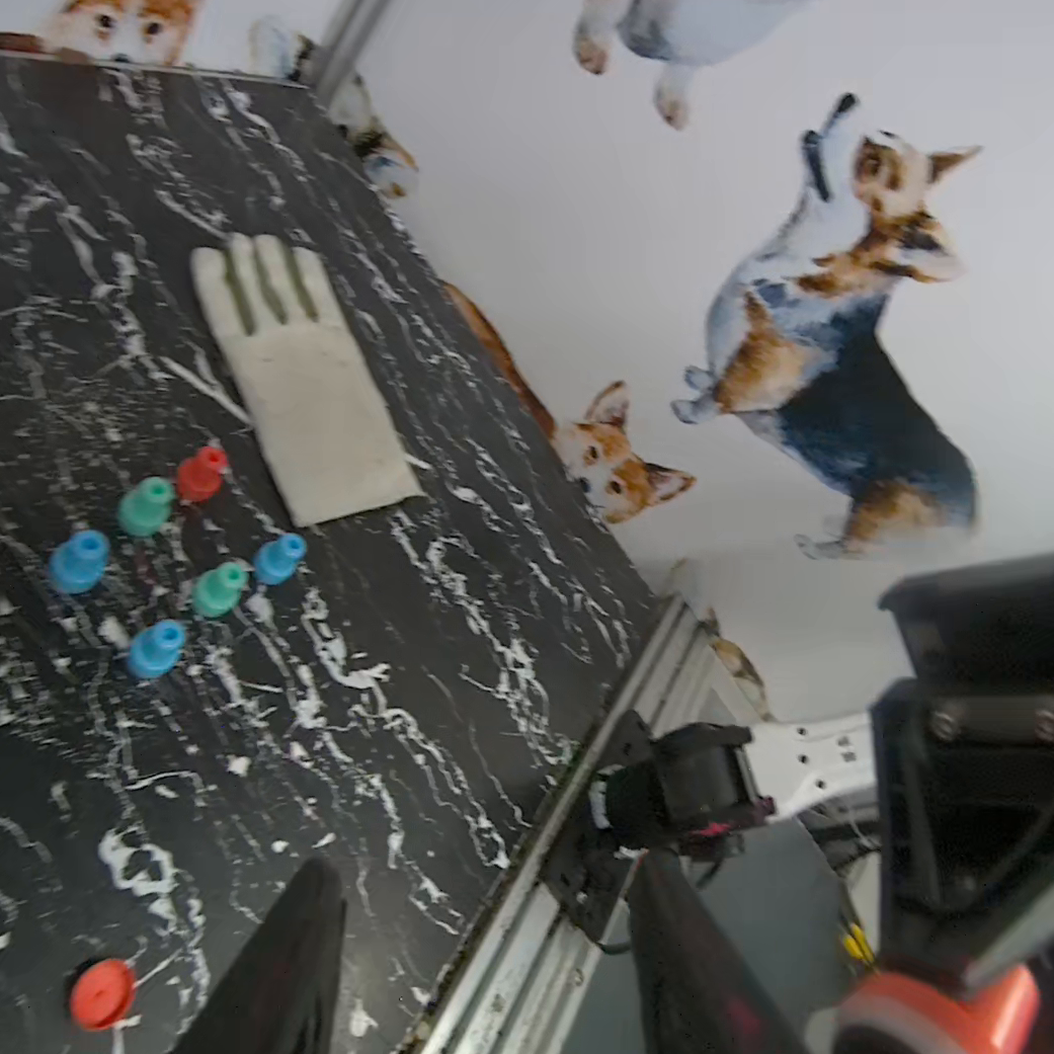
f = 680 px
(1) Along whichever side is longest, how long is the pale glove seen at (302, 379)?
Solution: 24.6 cm
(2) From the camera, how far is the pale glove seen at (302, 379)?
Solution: 56.4 cm
